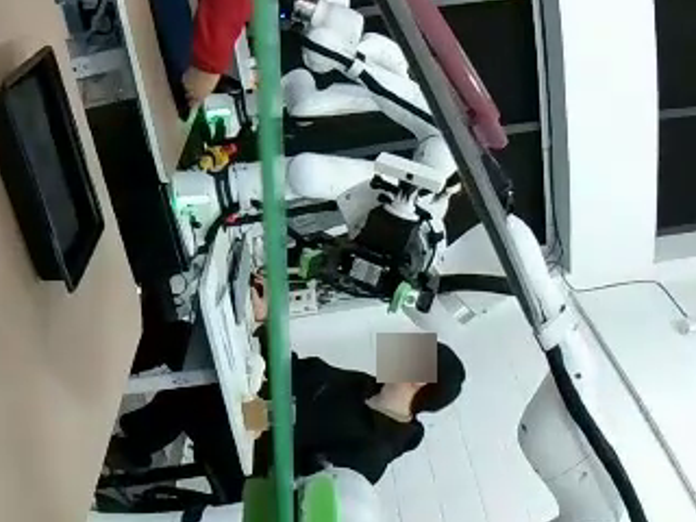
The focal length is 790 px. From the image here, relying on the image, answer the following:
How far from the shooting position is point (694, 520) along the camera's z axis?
3.183 metres

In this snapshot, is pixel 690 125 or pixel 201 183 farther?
pixel 690 125

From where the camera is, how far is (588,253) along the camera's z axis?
4.959 metres

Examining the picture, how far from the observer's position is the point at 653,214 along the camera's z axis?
15.966ft

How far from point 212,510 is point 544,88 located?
4260mm

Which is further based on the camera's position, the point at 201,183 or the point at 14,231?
the point at 201,183

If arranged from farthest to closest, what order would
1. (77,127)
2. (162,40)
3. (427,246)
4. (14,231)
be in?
(162,40), (427,246), (77,127), (14,231)

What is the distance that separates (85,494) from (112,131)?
1.473 m

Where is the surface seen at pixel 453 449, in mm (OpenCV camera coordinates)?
(552, 964, 3970)

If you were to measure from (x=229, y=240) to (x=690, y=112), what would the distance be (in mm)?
3686

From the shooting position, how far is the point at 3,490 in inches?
19.36

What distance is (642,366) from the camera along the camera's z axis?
165.53 inches

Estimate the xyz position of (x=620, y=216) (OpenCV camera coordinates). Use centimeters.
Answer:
(175.0, -29.9, 485.6)

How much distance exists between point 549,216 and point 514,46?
116.8cm

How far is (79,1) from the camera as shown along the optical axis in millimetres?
1842

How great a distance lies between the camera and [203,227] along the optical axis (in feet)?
6.310

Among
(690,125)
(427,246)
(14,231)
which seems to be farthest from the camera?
(690,125)

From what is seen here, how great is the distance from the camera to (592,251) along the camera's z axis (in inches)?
194.91

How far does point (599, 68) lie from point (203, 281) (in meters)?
3.288

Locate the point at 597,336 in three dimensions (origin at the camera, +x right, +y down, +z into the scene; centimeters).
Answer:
(148.1, 43.0, 451.3)

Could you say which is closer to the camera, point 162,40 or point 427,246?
point 427,246

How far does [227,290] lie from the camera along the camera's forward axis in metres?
2.189

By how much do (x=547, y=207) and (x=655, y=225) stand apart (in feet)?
2.599
